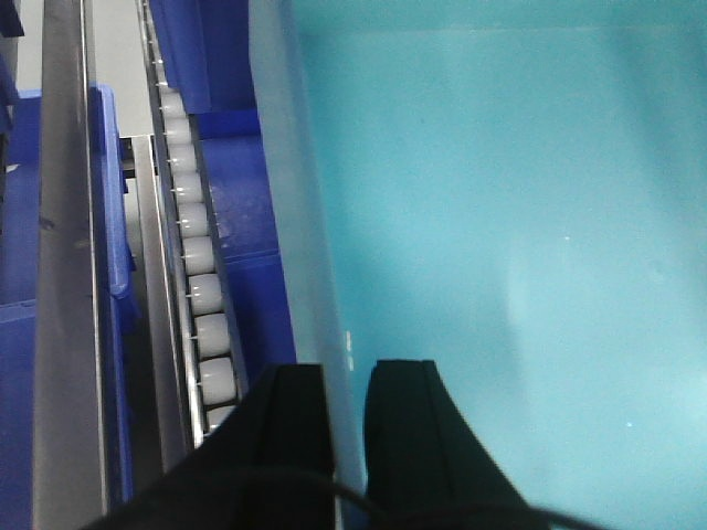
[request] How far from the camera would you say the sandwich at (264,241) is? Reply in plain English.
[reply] This photo doesn't show any sandwich.
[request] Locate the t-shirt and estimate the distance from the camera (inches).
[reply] The camera can't see the t-shirt from here.
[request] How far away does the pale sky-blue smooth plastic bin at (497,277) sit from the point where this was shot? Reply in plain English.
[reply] 8.2 inches, roughly.
